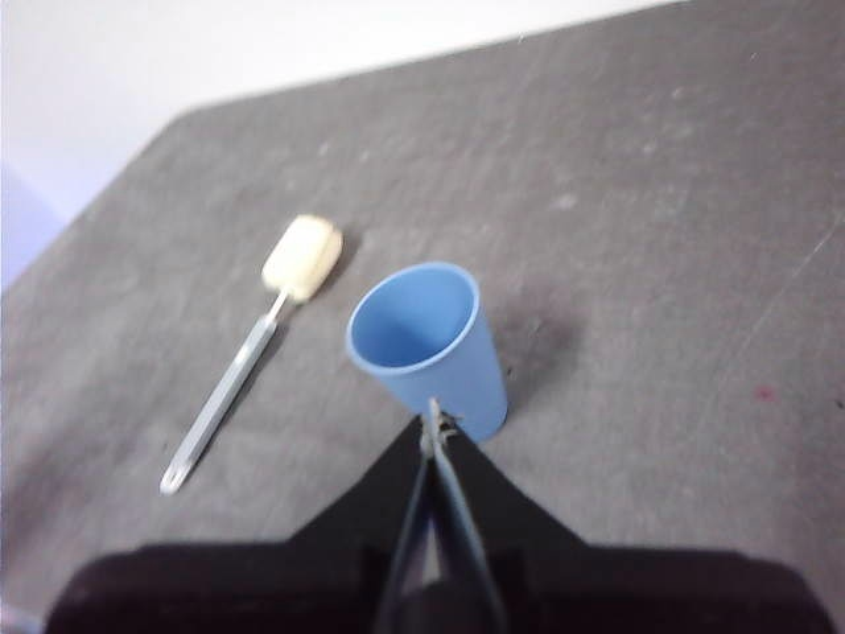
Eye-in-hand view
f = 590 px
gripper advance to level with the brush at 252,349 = 14.3 in
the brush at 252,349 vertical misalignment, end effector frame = down by 5.7 in
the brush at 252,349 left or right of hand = left
